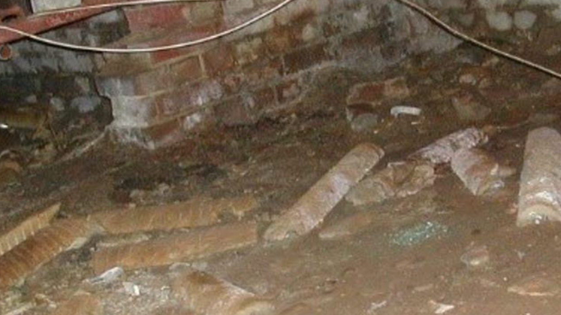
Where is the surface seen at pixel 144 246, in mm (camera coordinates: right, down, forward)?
(-474, 311, 3224)

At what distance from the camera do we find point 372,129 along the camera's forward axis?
416 cm

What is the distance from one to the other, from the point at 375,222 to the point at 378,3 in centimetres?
219

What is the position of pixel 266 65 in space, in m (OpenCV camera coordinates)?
(-0.07, -0.47, 4.69)

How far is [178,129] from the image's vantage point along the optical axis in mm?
4443

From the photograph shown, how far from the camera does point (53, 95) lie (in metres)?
5.15

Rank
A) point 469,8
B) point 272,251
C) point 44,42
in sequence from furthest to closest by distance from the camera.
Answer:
1. point 469,8
2. point 44,42
3. point 272,251

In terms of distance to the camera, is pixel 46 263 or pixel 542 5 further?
pixel 542 5

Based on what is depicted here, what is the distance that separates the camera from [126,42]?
171 inches

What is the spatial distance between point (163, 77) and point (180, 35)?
223mm

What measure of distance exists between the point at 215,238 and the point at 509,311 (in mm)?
1147

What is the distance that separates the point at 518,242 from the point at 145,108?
212cm

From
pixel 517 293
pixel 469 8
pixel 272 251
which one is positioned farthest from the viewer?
pixel 469 8

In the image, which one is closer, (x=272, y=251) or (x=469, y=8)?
(x=272, y=251)

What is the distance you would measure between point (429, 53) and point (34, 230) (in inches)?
97.6

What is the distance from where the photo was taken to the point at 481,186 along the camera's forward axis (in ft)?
10.6

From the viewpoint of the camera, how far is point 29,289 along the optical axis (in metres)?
3.12

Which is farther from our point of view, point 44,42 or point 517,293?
point 44,42

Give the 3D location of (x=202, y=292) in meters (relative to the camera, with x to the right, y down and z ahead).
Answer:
(-0.24, 0.41, 2.81)

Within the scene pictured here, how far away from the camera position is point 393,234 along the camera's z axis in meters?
3.03

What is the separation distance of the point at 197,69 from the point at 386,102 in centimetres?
93

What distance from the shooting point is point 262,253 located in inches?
121

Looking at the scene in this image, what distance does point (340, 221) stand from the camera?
3219 millimetres
